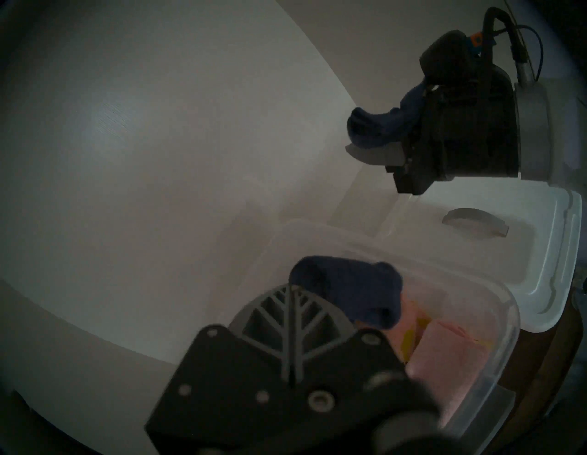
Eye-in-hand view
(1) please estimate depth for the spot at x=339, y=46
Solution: 22.2 in
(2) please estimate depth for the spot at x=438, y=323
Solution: 12.0 in
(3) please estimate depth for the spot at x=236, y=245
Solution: 23.2 in
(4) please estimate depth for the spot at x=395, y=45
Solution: 18.5 in
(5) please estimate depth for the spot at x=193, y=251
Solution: 21.0 in
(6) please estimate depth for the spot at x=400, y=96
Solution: 23.5 in
